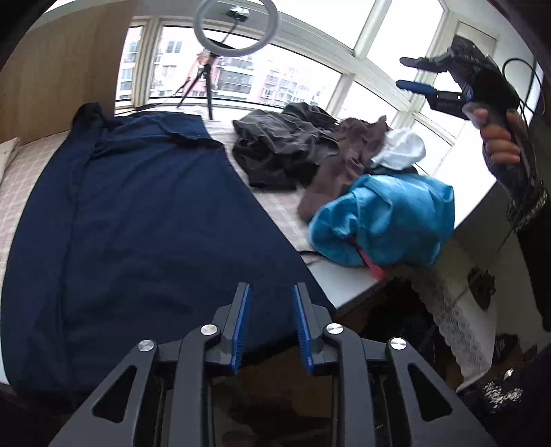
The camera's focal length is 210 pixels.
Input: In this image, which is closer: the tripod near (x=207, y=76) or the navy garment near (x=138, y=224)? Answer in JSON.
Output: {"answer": "navy garment"}
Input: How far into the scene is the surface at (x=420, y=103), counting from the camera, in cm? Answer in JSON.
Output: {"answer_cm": 98.5}
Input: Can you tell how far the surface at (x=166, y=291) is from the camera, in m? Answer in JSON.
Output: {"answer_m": 0.189}
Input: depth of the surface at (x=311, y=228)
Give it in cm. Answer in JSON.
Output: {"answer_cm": 30.3}
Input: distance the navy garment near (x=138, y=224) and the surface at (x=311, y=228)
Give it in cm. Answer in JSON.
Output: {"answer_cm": 23.6}
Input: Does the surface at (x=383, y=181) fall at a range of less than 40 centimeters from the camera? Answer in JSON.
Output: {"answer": true}
